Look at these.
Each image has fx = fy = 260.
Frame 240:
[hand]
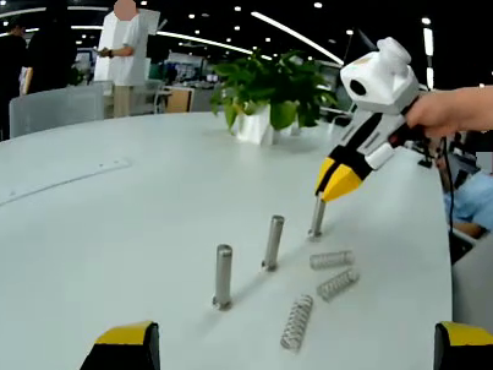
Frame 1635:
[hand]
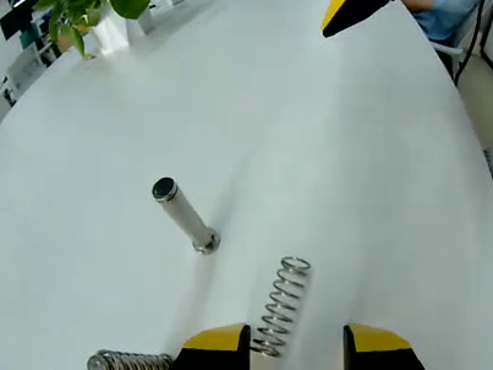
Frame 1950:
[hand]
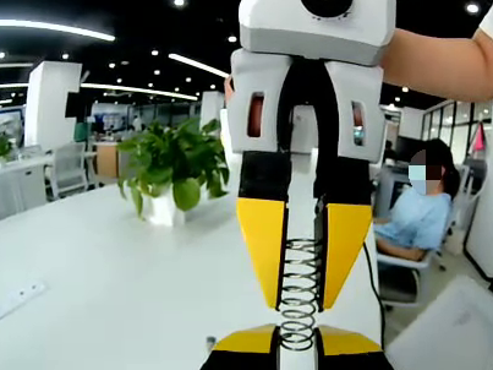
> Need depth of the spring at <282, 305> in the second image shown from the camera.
12.0 centimeters
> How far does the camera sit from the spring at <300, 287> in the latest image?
10.3 centimeters
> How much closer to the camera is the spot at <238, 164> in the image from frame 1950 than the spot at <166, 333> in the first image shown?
4.7 centimeters
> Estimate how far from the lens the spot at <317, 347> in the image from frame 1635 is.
10.4 centimeters
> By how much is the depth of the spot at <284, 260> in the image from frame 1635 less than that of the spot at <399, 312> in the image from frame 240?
6.5 centimeters
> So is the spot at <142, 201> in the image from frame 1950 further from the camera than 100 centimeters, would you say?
no
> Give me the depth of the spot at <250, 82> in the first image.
67.1 centimeters
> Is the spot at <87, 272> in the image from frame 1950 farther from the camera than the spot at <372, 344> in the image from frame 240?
yes
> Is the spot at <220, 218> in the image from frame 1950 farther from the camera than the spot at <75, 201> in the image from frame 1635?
yes
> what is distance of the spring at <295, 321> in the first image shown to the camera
18.6 centimeters
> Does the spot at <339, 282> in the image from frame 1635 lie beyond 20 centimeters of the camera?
no
